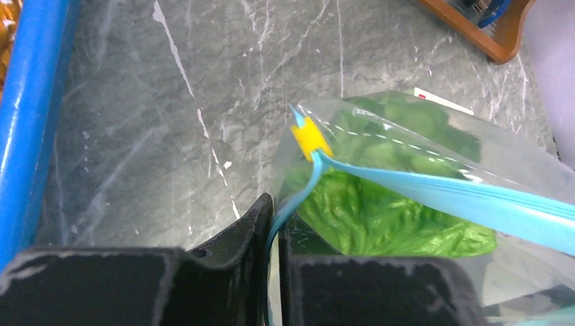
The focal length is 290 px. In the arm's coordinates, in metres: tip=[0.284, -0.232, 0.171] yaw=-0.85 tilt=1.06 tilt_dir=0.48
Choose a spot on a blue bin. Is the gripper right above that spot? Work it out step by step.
Blue bin: pixel (34, 83)
Going straight down, the gripper lands at: (219, 198)
Error right in the picture ≈ -0.116 m
Error up in the picture ≈ 0.056 m
Picture right, in the arm's axes = (cos(yaw), sin(yaw)) = (cos(-0.85), sin(-0.85)) = (0.660, -0.751)
Picture up, in the arm's axes = (-sin(yaw), cos(yaw)) = (0.751, 0.660)
Move = error right × picture right + error up × picture up = -0.116 × (0.660, -0.751) + 0.056 × (0.751, 0.660) = (-0.035, 0.124) m
Goal = tip + move = (0.284, -0.232) + (-0.035, 0.124) = (0.249, -0.108) m
Length of the move = √((-0.035)² + 0.124²) = 0.129 m
Lined up (within 0.02 m)? 0.129 ≥ 0.02, so no
